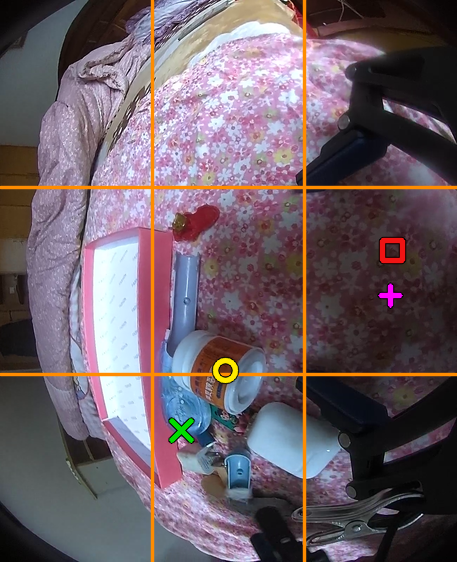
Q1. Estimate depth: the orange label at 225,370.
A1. Approximately 9.9 centimetres

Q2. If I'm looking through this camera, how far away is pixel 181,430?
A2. Approximately 12.6 centimetres

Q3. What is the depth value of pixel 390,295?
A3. Approximately 8.3 centimetres

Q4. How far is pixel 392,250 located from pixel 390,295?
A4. Approximately 2.1 centimetres

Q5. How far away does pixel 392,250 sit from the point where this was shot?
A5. Approximately 8.2 centimetres

